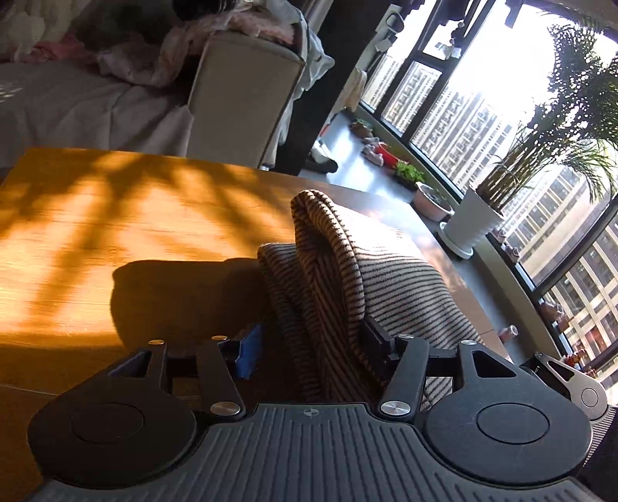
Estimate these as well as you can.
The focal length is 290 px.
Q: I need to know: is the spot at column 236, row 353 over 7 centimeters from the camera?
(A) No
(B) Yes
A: B
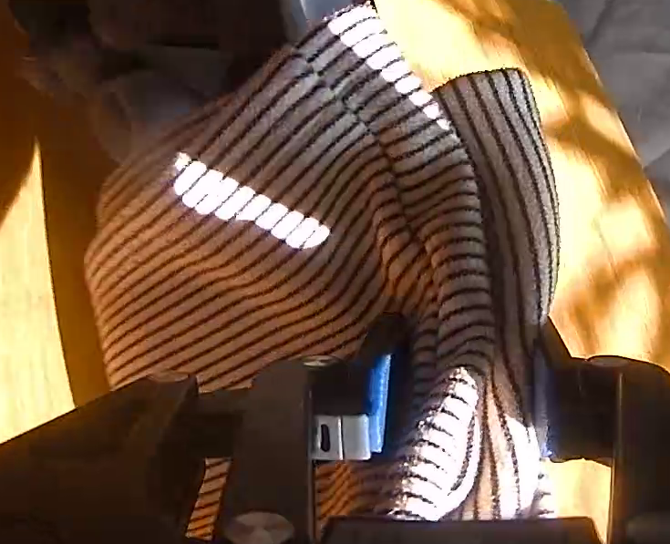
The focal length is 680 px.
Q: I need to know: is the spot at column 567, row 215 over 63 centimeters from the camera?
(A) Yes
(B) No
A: B
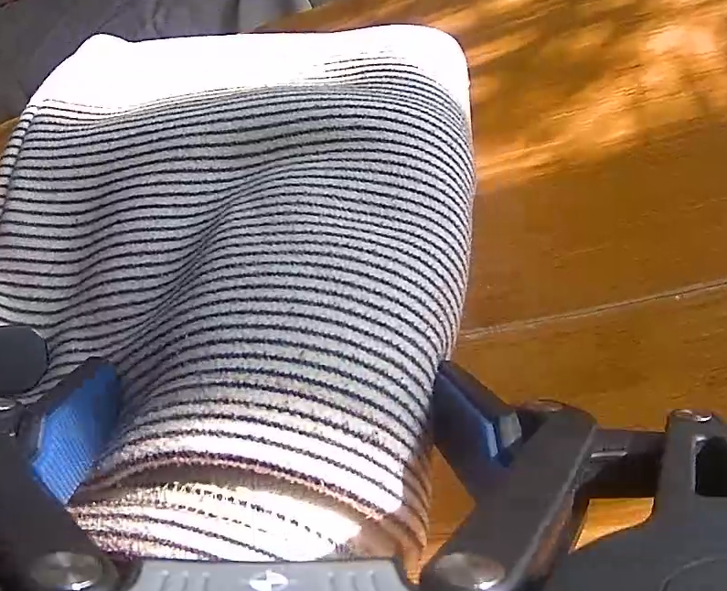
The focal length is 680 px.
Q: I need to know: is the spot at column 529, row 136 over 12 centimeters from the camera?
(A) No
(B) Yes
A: B
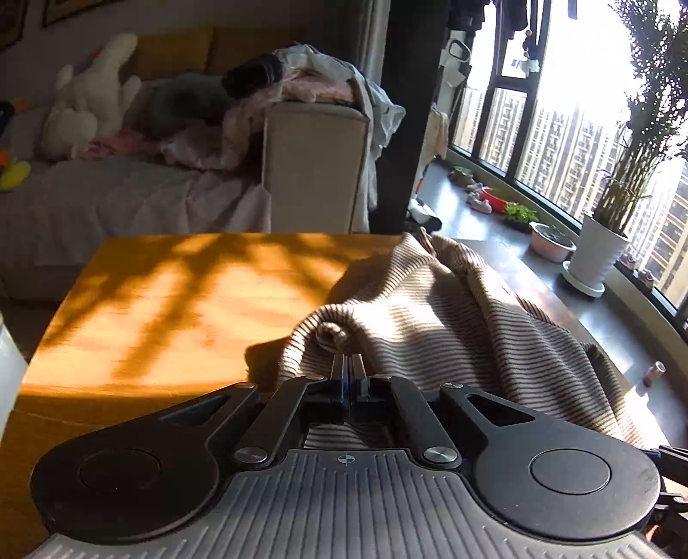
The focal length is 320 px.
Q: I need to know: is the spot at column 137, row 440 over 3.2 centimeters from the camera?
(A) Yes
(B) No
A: A
